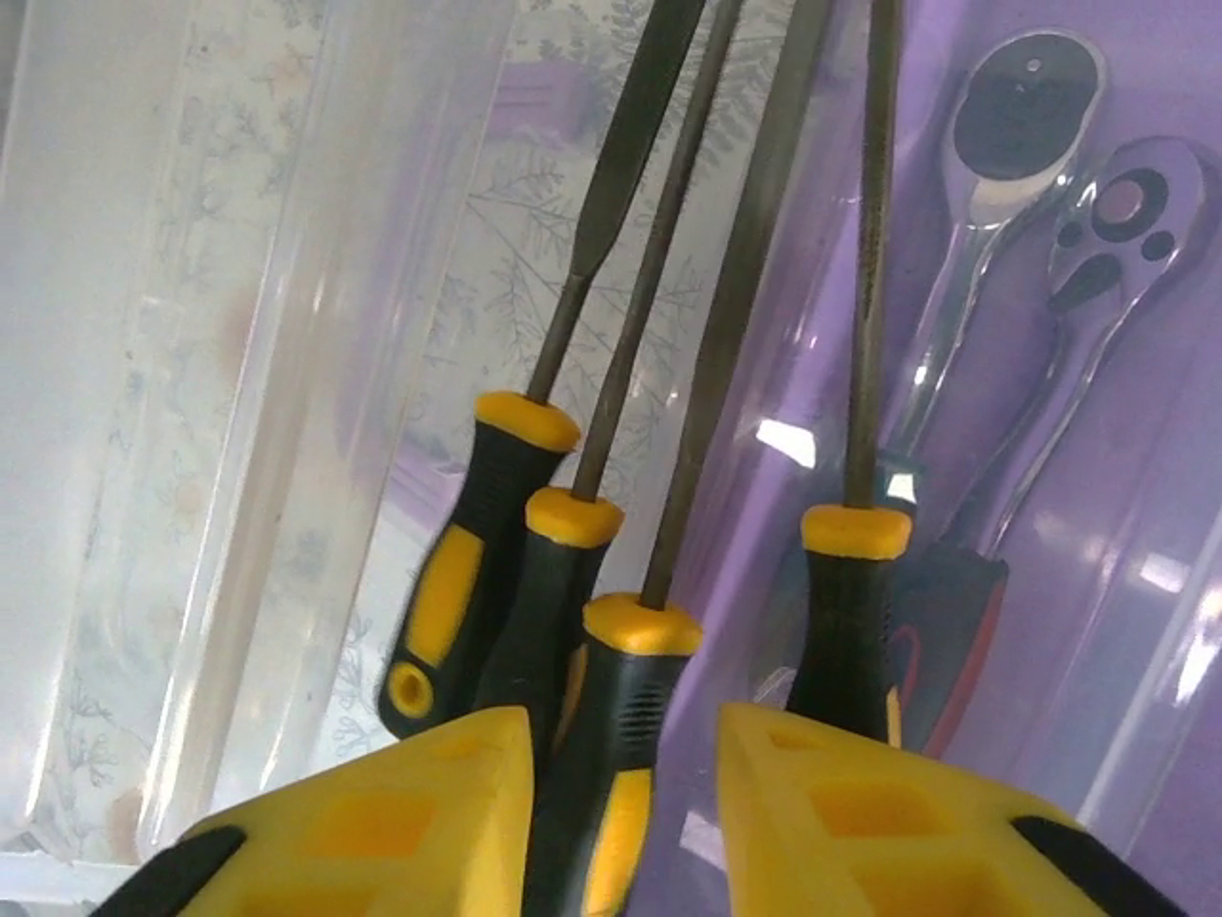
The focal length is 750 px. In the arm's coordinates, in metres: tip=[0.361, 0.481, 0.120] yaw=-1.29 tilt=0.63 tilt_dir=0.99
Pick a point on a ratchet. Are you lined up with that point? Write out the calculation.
Ratchet: at (1012, 153)
Where the gripper would land, going straight down: (626, 742)
Gap right in the image: about 0.050 m
Gap up in the image: about 0.096 m
Image right, in the arm's axes = (cos(yaw), sin(yaw)) = (cos(-1.29), sin(-1.29)) = (0.277, -0.961)
Image up, in the arm's axes = (-sin(yaw), cos(yaw)) = (0.961, 0.277)
Move = gap right * image right + gap up * image up = 0.050 * (0.277, -0.961) + 0.096 * (0.961, 0.277) = (0.106, -0.021) m
Target = tip + move = (0.361, 0.481) + (0.106, -0.021) = (0.467, 0.460) m
Length of the move = sqrt(0.106^2 + (-0.021)^2) = 0.108 m
Lined up (within 0.02 m)? 0.108 >= 0.02, so no
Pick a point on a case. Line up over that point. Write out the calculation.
Case: at (1127, 631)
Where the gripper would land, going straight down: (626, 742)
Gap right in the image: about 0.069 m
Gap up in the image: about 0.000 m
Image right, in the arm's axes = (cos(yaw), sin(yaw)) = (cos(-1.29), sin(-1.29)) = (0.277, -0.961)
Image up, in the arm's axes = (-sin(yaw), cos(yaw)) = (0.961, 0.277)
Move = gap right * image right + gap up * image up = 0.069 * (0.277, -0.961) + 0.000 * (0.961, 0.277) = (0.019, -0.066) m
Target = tip + move = (0.361, 0.481) + (0.019, -0.066) = (0.380, 0.415) m
Length of the move = sqrt(0.019^2 + (-0.066)^2) = 0.069 m
Lined up already (within 0.02 m)? 0.069 >= 0.02, so no
